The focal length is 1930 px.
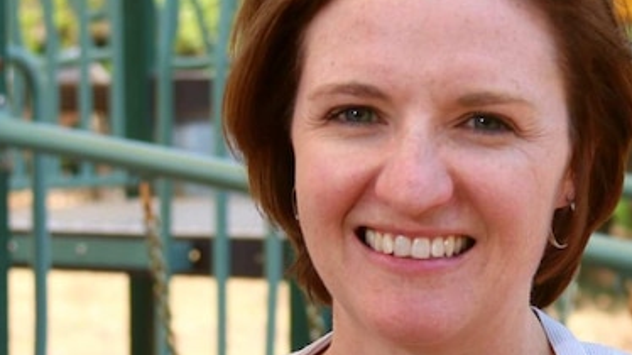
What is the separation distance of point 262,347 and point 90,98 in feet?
19.4

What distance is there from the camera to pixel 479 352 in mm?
1530

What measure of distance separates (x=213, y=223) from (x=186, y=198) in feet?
3.03

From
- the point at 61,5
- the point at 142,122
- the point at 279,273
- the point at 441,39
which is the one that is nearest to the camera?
the point at 441,39

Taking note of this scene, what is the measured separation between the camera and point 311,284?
177cm

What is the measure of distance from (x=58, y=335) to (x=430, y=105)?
9.95 m

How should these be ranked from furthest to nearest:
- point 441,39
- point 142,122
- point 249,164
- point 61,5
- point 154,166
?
point 61,5 > point 142,122 > point 154,166 > point 249,164 > point 441,39

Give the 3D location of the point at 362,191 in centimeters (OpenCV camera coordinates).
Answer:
(4, 1, 148)

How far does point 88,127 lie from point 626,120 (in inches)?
136

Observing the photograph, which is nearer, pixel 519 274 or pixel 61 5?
pixel 519 274

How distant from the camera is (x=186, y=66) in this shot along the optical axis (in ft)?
17.1

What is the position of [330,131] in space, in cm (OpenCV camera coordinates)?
(1, -4, 150)

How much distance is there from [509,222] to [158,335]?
346cm

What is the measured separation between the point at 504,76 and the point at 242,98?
0.91ft

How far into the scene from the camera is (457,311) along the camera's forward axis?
4.88ft

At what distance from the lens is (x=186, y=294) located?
12.9 meters

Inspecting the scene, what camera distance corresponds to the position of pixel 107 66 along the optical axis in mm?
6849

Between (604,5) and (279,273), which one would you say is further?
(279,273)

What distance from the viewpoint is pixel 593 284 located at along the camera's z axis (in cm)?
1296

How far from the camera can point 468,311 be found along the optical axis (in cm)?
149

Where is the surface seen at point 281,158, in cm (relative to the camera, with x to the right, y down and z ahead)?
(-3, -2, 169)

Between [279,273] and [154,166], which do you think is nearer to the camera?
[154,166]

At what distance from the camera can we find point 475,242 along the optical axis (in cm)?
147
